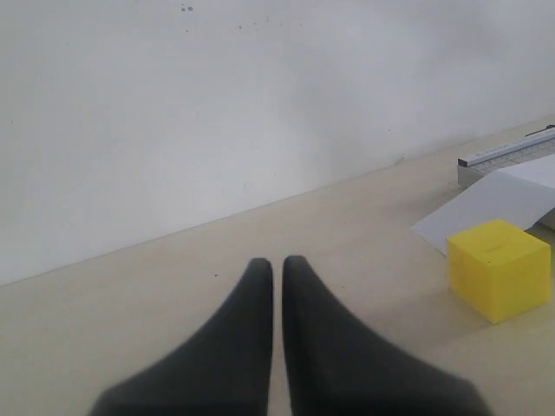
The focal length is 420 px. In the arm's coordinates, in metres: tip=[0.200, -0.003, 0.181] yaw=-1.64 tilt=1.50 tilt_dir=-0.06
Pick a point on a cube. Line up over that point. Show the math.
Cube: at (499, 264)
Spot straight below the gripper: below the picture
Error right in the picture: about 0.170 m
Error up in the picture: about 0.189 m
Picture right, in the arm's axes = (cos(yaw), sin(yaw)) = (cos(-1.64), sin(-1.64)) = (-0.069, -0.998)
Picture up, in the arm's axes = (-sin(yaw), cos(yaw)) = (0.998, -0.069)
Move = error right * picture right + error up * picture up = 0.170 * (-0.069, -0.998) + 0.189 * (0.998, -0.069) = (0.177, -0.183) m
Target = tip + move = (0.200, -0.003) + (0.177, -0.183) = (0.377, -0.186) m
Distance to move = sqrt(0.177^2 + (-0.183)^2) = 0.255 m
Lined up before the move (within 0.02 m)? 0.255 >= 0.02, so no
